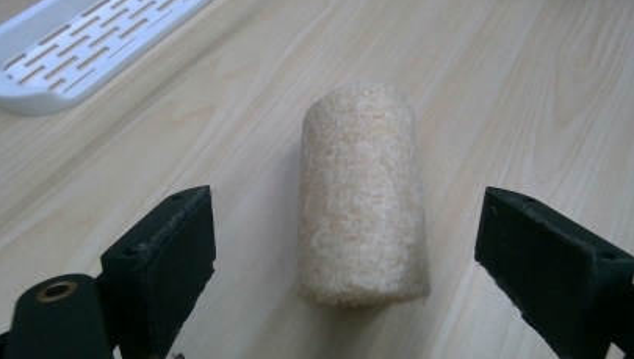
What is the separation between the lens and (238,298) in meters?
0.143

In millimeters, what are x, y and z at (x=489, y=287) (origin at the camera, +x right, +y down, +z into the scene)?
(75, 47, 146)

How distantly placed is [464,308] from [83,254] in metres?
0.168

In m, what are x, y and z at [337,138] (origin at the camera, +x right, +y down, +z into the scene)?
(0.007, -0.015, 0.125)

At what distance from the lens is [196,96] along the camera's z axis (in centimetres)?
19.3

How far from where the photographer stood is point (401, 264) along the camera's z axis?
0.105 metres

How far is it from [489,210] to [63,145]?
0.657 feet

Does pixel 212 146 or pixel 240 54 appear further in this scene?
pixel 240 54

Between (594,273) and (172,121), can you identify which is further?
(172,121)

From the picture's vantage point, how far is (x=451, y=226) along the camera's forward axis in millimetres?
159

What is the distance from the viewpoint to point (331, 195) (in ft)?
0.382

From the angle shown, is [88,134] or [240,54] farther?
[240,54]

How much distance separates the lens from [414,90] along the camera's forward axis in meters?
0.197

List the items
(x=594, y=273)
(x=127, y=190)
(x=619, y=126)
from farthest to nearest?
(x=619, y=126) > (x=127, y=190) > (x=594, y=273)

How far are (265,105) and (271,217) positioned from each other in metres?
0.067

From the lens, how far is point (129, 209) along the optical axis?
0.527 feet

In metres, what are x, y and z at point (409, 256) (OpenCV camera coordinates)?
(0.030, 0.025, 0.108)

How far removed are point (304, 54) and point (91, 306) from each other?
18.4 cm

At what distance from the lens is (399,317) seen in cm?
14.0

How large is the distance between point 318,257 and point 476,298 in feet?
0.261

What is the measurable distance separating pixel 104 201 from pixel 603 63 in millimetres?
294

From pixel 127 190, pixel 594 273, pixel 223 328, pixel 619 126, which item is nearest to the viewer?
pixel 594 273

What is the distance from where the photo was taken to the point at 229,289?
0.473 feet
